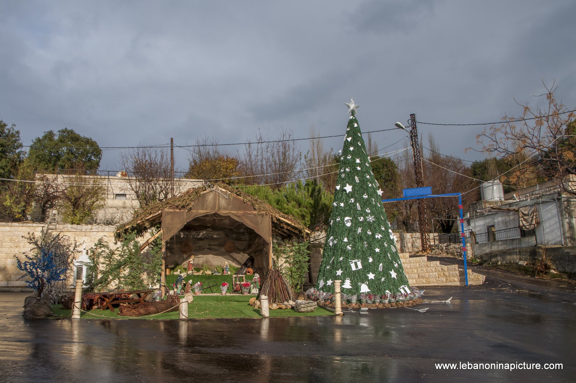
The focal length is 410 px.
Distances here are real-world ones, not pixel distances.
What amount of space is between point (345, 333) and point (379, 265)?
474 centimetres

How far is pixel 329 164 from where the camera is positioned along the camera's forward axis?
3067 cm

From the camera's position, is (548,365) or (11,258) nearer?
(548,365)

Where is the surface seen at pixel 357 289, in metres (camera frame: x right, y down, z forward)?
(2.09, 2.97, 12.45)

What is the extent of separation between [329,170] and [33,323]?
2553 cm

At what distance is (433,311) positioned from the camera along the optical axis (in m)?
11.5

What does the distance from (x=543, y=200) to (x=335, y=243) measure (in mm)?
15640

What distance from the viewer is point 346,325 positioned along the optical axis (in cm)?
922

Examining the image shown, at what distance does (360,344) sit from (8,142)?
35.7 metres

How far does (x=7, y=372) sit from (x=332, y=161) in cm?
3082

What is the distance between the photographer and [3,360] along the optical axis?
566cm

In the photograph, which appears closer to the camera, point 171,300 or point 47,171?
point 171,300

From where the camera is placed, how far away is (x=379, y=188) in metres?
14.3

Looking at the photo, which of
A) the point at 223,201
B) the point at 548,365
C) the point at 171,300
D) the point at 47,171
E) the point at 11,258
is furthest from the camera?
the point at 47,171

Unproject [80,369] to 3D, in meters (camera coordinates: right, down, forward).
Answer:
(-2.68, 2.29, 5.33)

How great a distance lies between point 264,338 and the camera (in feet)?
25.2

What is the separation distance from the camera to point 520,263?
22391 millimetres

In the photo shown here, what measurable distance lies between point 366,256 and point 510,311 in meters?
4.10

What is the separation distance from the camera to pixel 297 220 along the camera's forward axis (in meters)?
15.8

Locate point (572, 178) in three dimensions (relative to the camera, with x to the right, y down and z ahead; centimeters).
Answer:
(1510, -68, 2191)

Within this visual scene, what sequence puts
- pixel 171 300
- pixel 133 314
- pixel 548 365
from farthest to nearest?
pixel 171 300 > pixel 133 314 > pixel 548 365

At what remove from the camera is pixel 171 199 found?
575 inches

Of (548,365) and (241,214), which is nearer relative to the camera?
(548,365)
